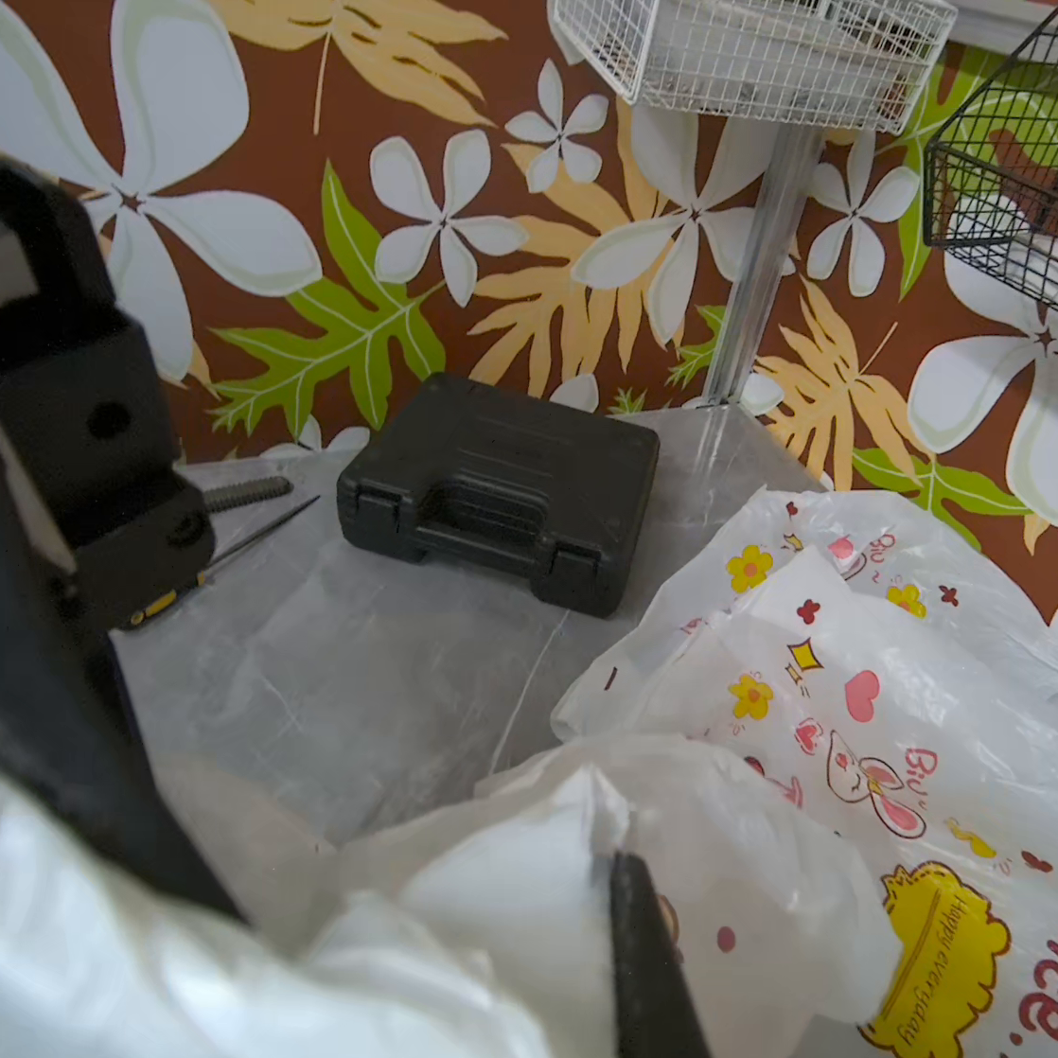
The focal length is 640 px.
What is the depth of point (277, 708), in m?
0.407
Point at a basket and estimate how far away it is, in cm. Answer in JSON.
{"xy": [809, 44], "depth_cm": 44.7}
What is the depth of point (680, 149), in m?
0.632
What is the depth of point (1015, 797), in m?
0.328
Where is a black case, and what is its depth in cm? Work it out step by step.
Location: (506, 482)
Opposite edges: (362, 451), (640, 527)
Span in pixels = sqrt((640 - 362)^2 + (527 - 451)^2) = 288 px
True span: about 22.6 cm
Distance = focal length * true span / span in pixels = 640 * 22.6 / 288 = 50.2 cm
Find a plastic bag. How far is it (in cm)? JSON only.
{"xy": [840, 647], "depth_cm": 41.3}
